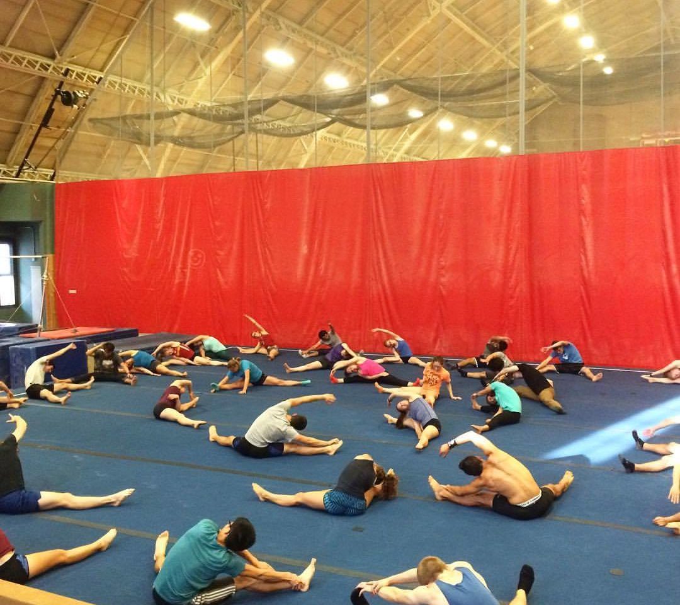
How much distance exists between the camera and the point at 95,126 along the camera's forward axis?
17500 millimetres

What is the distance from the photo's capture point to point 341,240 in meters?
14.2

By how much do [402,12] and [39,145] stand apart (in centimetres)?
1315

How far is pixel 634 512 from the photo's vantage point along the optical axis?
554 cm

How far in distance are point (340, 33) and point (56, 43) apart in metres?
8.39

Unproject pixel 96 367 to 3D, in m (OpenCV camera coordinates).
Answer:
(-4.57, 1.22, 11.56)

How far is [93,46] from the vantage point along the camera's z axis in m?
18.1

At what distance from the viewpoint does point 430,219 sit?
13234 mm

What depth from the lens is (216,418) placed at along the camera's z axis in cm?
888

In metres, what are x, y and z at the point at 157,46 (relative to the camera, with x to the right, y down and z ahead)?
(-4.96, -6.97, 16.80)

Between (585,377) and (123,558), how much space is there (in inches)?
344

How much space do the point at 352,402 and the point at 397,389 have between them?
1.04 meters

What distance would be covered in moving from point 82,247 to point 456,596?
16024 mm

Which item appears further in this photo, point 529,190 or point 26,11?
point 26,11

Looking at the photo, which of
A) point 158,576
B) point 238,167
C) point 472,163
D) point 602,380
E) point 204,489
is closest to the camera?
point 158,576

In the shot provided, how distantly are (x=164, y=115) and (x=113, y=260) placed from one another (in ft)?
13.7

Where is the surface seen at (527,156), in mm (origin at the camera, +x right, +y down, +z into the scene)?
(3785, -2936, 12430)

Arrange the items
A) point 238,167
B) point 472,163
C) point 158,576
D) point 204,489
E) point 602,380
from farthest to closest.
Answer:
point 238,167 > point 472,163 > point 602,380 > point 204,489 > point 158,576

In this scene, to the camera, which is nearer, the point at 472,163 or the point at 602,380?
the point at 602,380

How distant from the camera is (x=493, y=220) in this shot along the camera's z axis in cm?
1266

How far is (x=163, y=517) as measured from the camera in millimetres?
5590

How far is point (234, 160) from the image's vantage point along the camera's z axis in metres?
15.8
